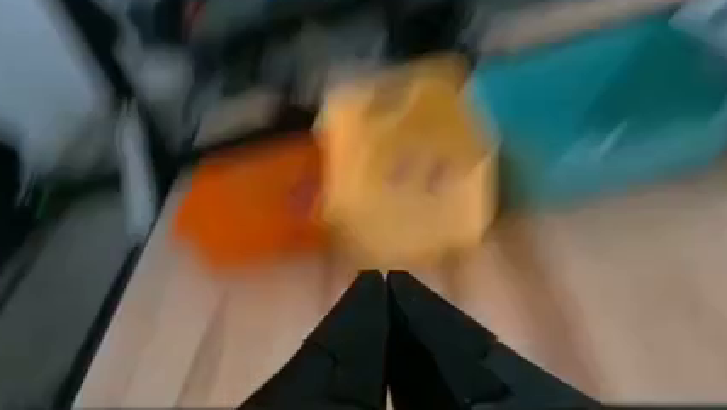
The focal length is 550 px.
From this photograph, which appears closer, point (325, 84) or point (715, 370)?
point (715, 370)

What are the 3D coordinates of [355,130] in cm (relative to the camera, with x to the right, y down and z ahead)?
(-0.9, -7.8, 57.7)

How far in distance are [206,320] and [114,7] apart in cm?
36.1

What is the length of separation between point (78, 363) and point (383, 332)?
0.49 m

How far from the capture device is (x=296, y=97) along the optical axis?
688mm

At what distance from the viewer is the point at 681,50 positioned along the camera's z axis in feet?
1.63

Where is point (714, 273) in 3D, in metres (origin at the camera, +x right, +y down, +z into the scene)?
(0.229, 0.044, 0.370)

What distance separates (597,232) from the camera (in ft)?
1.40

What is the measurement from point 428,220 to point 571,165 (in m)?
0.12

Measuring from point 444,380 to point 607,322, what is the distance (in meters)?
0.34

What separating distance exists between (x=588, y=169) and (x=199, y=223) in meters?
0.35

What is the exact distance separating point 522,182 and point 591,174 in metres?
0.05

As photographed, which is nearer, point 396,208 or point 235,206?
point 396,208

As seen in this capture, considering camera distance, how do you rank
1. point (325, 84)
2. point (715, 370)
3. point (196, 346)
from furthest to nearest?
point (325, 84)
point (196, 346)
point (715, 370)

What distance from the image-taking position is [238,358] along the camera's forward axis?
1.409ft

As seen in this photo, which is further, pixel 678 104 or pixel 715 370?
pixel 678 104

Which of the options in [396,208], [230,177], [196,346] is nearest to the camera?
[396,208]

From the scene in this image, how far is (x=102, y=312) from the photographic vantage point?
1.725 ft

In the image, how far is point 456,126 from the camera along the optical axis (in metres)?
0.57

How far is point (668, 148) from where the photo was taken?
42.9 centimetres

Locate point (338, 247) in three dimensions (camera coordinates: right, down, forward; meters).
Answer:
(-0.023, 0.038, 0.500)

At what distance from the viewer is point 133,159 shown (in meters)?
0.64

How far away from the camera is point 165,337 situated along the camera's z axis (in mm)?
472
